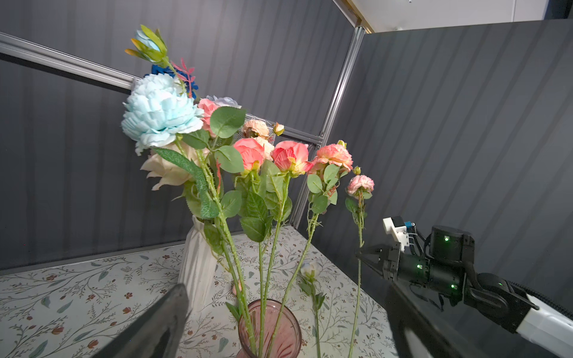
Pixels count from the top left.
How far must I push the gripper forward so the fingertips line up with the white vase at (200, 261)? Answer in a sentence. Moving straight along its axis, the tool tip reaches the level of the white vase at (200, 261) after 27.5 cm.
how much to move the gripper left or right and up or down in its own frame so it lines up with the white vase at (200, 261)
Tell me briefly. Shift 19.7 cm left and 27.9 cm down.
